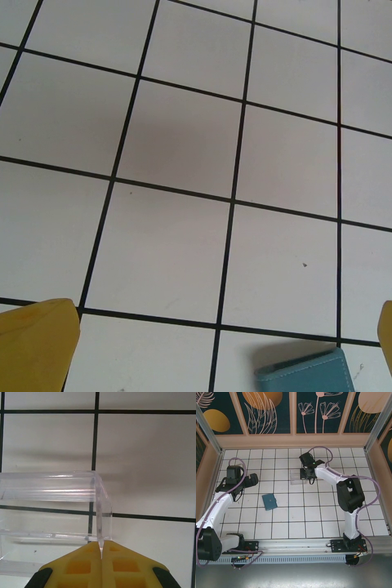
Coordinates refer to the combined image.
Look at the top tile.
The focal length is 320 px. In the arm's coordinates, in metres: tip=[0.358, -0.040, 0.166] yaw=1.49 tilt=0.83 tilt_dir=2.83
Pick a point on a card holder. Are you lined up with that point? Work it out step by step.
Card holder: pixel (303, 375)
Spot straight below the gripper: (175, 313)
Offset right in the image ≈ 0.092 m
Offset up in the image ≈ -0.042 m
Image right, in the arm's axes = (cos(yaw), sin(yaw)) = (cos(1.49), sin(1.49)) = (0.081, 0.997)
Image up, in the arm's axes = (-sin(yaw), cos(yaw)) = (-0.997, 0.081)
Move = offset right × image right + offset up × image up = 0.092 × (0.081, 0.997) + (-0.042) × (-0.997, 0.081) = (0.049, 0.088) m
Target = tip + move = (0.358, -0.040) + (0.049, 0.088) = (0.407, 0.048) m
Distance to move = √(0.049² + 0.088²) = 0.101 m
Lined up (within 0.02 m)? 0.101 ≥ 0.02, so no
